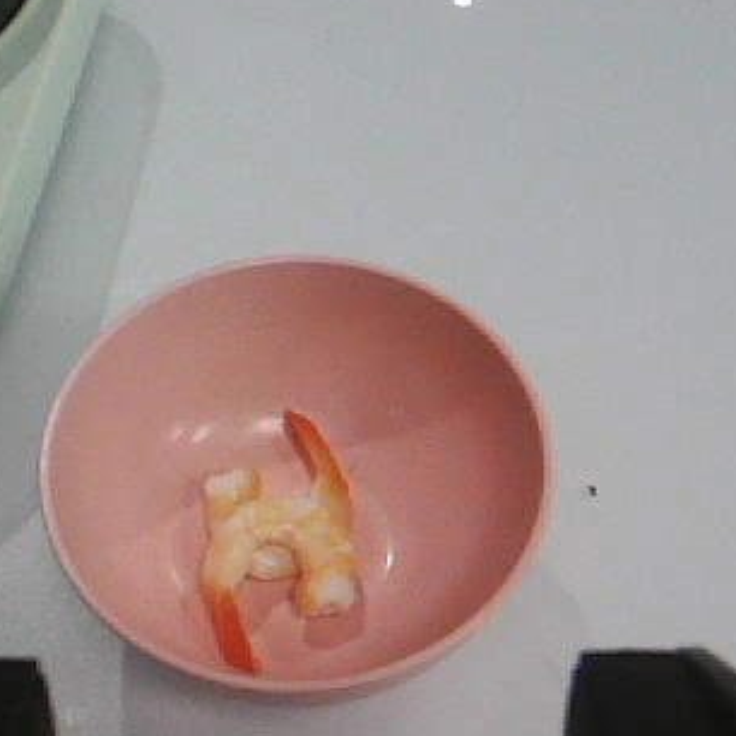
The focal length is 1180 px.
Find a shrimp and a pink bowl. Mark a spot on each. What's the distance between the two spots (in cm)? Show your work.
Shrimp: at (282, 535), depth: about 34.4 cm
Pink bowl: at (426, 412), depth: about 35.8 cm
Difference in the image plane: about 5.6 cm
Depth difference = 35.8 - 34.4 = 1.4 cm
Total distance = sqrt(difference in the image plane^2 + depth difference^2) = sqrt(5.6^2 + 1.4^2) = 5.8 cm
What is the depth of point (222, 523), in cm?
34.9
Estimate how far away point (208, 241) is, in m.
0.43
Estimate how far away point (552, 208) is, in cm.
44.0
